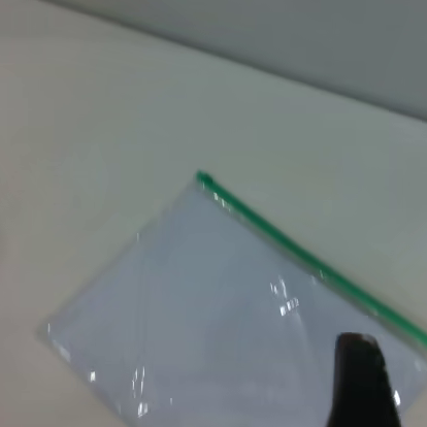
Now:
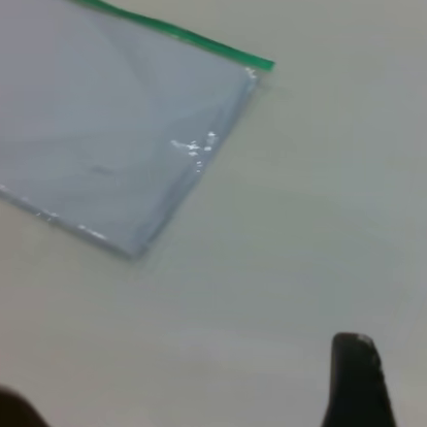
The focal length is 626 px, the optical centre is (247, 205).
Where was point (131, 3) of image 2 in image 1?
[314, 241]
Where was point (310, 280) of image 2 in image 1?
out of view
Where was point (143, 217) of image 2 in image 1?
out of view
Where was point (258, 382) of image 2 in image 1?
out of view
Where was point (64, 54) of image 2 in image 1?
[240, 300]
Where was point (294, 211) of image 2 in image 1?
out of view
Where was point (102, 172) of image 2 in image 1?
out of view
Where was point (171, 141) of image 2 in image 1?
out of view
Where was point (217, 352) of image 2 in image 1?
out of view
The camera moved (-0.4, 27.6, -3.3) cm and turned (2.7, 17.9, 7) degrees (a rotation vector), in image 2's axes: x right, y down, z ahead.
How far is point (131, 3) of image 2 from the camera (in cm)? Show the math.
In image 1: (314, 241)
Lens distortion: small
Corrected for the turn = (314, 241) rotated by (-2.7, -17.9, -7) degrees = (123, 275)
Disparity in y = 275 − 3 = 272 px
Pixels from centre = 275 − 205 = 70 px
Depth = (focal length × move down − pixels from centre × move ahead) ÷ disparity = (626 × 27.6 − 70 × (-3.3)) ÷ 272 = (17277.6 − (-231)) ÷ 272 = 17508.6 ÷ 272 = 64.4 cm
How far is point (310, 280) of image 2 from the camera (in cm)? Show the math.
In image 1: out of view, so can't triangulate
Depth ≈ 50.5 cm
